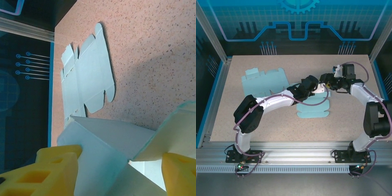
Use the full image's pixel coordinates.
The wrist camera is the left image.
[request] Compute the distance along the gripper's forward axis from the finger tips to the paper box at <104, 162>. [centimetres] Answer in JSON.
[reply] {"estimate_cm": 1.1}
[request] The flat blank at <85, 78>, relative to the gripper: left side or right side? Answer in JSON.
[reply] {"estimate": "left"}
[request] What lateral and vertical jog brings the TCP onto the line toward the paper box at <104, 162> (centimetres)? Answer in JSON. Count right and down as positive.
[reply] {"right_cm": -1.0, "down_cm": 1.4}
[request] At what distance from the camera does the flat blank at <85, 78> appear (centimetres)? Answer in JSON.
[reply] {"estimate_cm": 45.4}
